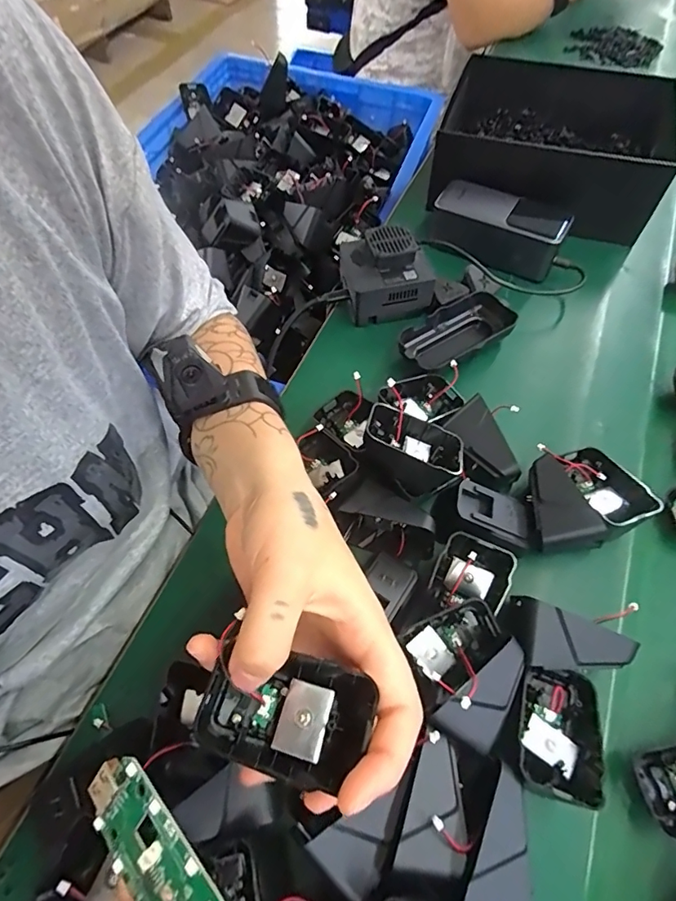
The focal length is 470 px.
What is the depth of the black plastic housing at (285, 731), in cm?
20.0
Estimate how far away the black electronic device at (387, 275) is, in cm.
45.3
